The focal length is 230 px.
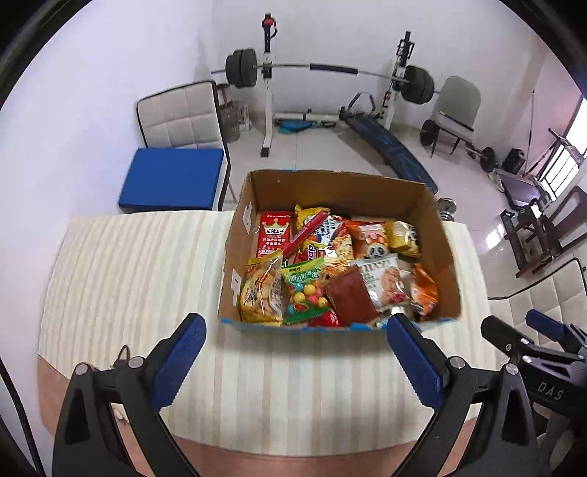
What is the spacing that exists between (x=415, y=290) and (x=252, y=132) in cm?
192.5

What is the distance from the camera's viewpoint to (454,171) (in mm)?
1712

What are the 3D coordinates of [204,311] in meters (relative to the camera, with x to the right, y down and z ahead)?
(-0.156, 0.108, 0.358)

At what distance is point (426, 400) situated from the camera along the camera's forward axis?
6.2 cm

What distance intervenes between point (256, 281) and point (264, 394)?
180mm

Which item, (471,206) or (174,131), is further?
(471,206)

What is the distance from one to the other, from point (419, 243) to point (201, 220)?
0.45 meters

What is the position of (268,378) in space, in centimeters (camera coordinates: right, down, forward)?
(-4.0, 19.9, 30.7)

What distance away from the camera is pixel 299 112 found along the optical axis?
6.439 feet

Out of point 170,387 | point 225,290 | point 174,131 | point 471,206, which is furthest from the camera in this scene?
point 471,206

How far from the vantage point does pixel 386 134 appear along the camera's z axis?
1.75m

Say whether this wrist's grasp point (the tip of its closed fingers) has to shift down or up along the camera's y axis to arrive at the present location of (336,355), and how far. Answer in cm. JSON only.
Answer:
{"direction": "down", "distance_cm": 13.3}

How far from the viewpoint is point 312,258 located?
0.36 metres

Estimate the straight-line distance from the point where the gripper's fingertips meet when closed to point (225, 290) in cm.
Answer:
16.8

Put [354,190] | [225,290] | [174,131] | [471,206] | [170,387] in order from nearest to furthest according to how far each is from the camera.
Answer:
[170,387]
[225,290]
[354,190]
[174,131]
[471,206]

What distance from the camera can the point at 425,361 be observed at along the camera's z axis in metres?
0.07

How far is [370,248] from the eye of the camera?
363 mm

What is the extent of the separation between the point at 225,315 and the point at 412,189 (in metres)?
0.38

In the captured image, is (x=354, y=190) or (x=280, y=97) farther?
(x=280, y=97)

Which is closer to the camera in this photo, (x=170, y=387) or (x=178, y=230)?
(x=170, y=387)

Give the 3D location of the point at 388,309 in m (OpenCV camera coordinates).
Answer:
(0.142, 0.092, 0.313)

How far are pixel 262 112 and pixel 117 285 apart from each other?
1998 mm

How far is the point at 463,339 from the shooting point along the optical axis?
1.074ft

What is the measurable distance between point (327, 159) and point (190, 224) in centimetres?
141.0

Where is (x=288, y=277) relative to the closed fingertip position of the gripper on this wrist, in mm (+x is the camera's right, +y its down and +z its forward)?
(-8, 7, 203)

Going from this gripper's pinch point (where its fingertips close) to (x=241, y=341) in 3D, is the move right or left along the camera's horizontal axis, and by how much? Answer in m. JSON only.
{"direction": "left", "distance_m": 0.084}

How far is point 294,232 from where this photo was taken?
1.329 ft
